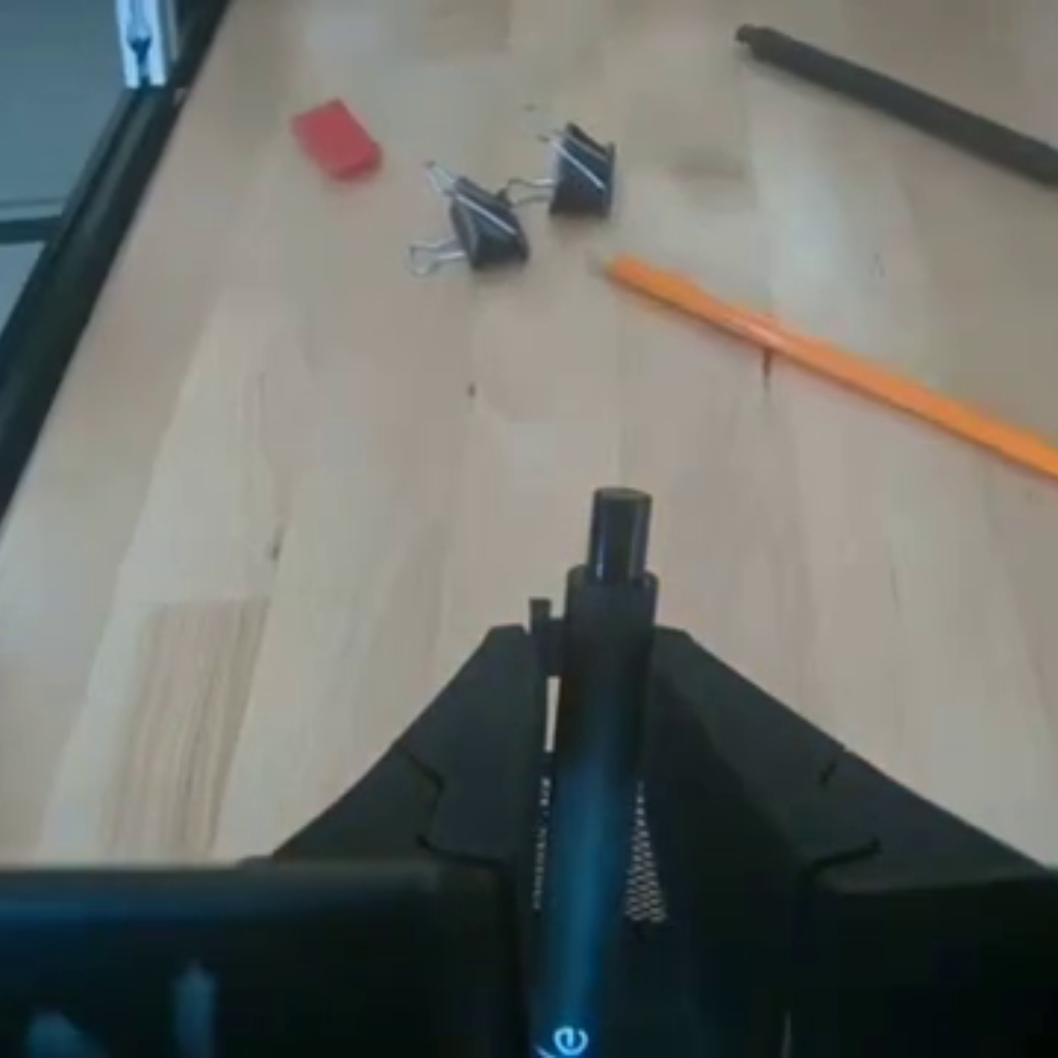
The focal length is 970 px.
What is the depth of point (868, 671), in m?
0.224
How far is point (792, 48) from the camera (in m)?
0.363
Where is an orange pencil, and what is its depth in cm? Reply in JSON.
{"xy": [824, 357], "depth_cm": 27.6}
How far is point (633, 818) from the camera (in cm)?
10.4
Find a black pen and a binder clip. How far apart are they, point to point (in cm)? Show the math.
Black pen: pixel (974, 133), depth ~ 32.0 cm
Binder clip: pixel (577, 192), depth ~ 33.0 cm
Gap across the image ~ 13.3 cm
Depth gap = 33.0 - 32.0 = 1.0 cm
Straight-line distance = sqrt(gap across the image**2 + depth gap**2) = sqrt(13.3**2 + 1.0**2) = 13.3 cm
